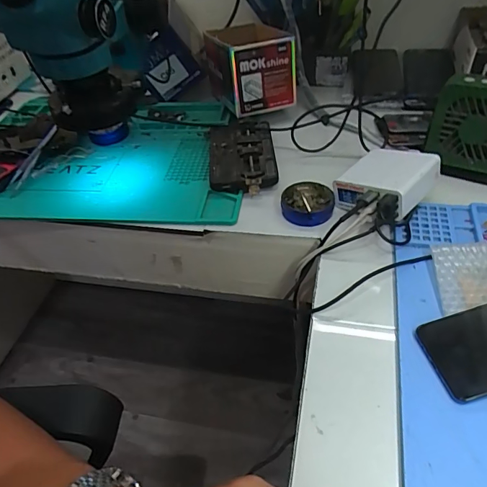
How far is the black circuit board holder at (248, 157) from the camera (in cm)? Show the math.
Opposite edges: (242, 119), (242, 192)
True span ≈ 9.7 cm
Span in the image = 192 - 119 = 73 px
Focal length ≈ 410 px
Depth = focal length × true span / span in the image = 410 × 9.7 / 73 = 54.5 cm
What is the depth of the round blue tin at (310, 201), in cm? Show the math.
Opposite edges: (280, 204), (334, 204)
True span ≈ 6.4 cm
Span in the image = 334 - 280 = 54 px
Depth = focal length × true span / span in the image = 410 × 6.4 / 54 = 48.6 cm
